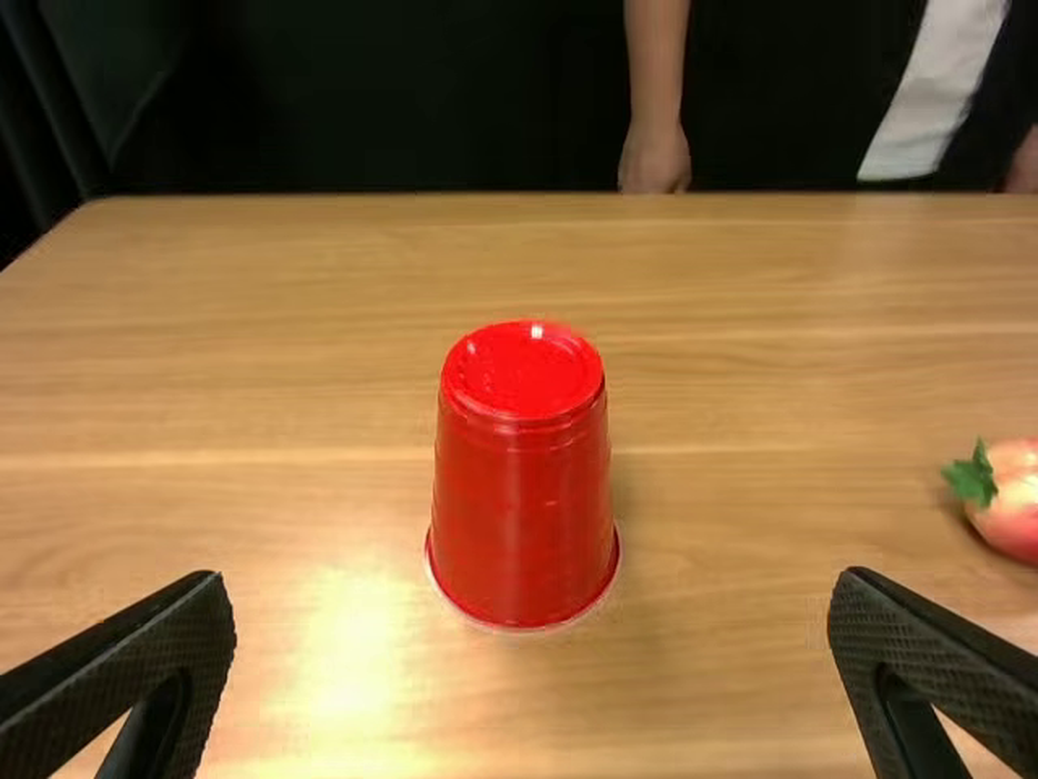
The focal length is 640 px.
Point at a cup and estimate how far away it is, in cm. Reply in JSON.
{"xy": [521, 542], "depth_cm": 25.1}
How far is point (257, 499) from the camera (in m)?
0.335
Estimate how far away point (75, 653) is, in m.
0.063
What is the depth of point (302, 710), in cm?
25.3
